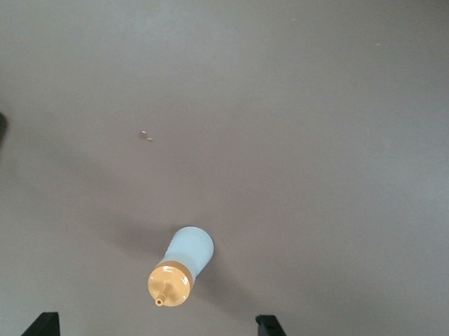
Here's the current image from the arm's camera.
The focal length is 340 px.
Question: State whether the sauce bottle appears left or right of the gripper.
Answer: Right

Question: find the forward offset of the sauce bottle from the fingertips along the gripper's axis
Report lengths in m.
Answer: 0.254 metres

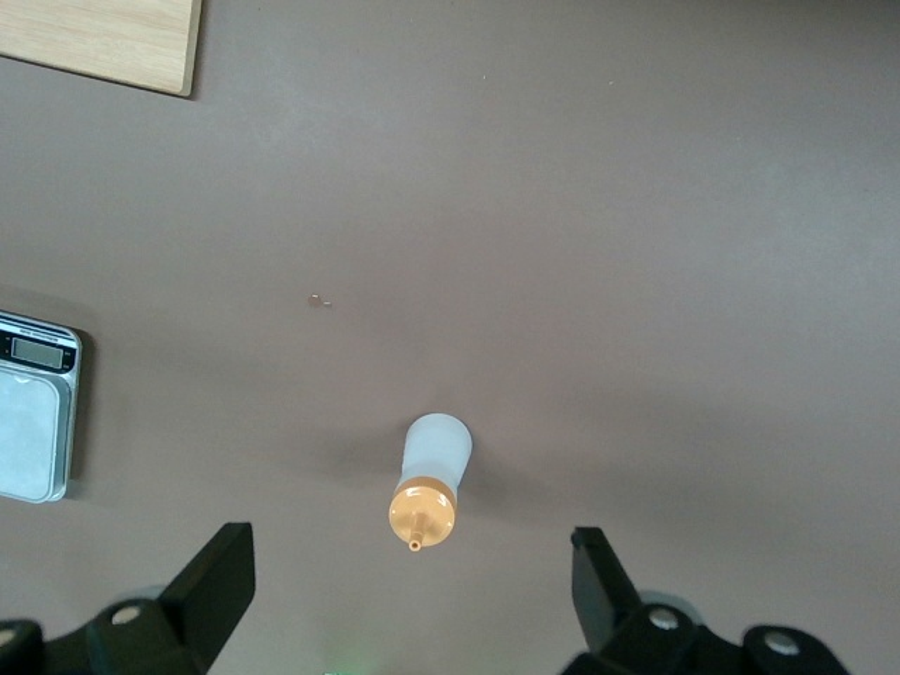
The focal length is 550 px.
Question: find the forward offset of the sauce bottle at pixel (429, 478) from the fingertips along the gripper's axis
Report lengths in m.
Answer: 0.275 metres

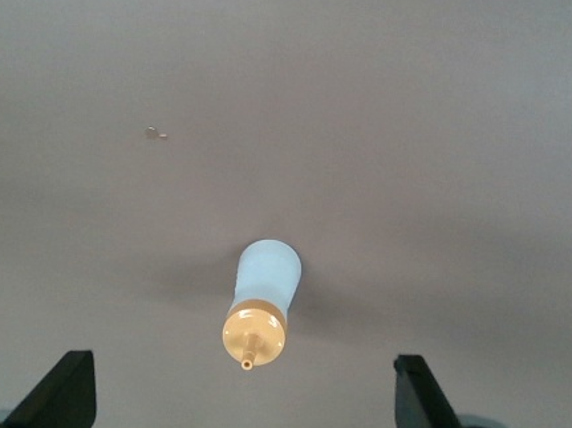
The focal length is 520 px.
Question: find the forward offset of the bottle at pixel (260, 308) from the fingertips along the gripper's axis
Report lengths in m.
Answer: 0.260 metres

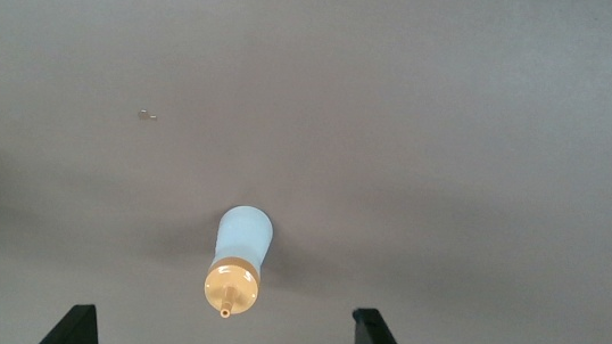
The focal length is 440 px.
Question: find the forward offset of the sauce bottle at pixel (237, 263) from the fingertips along the gripper's axis
Report lengths in m.
Answer: 0.263 metres

